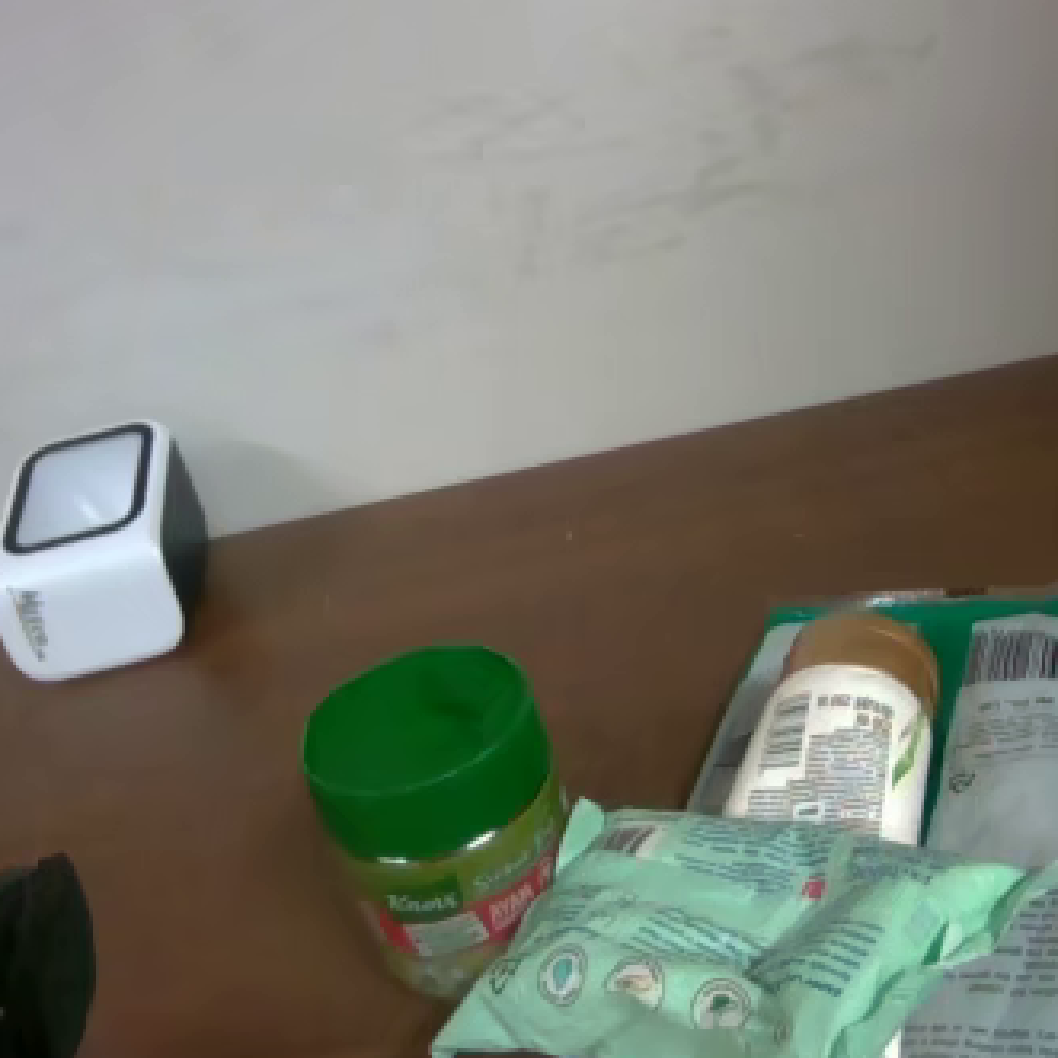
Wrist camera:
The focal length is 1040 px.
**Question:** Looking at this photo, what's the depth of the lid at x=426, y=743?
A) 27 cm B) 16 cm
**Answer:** A

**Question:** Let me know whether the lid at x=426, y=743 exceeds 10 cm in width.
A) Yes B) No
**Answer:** B

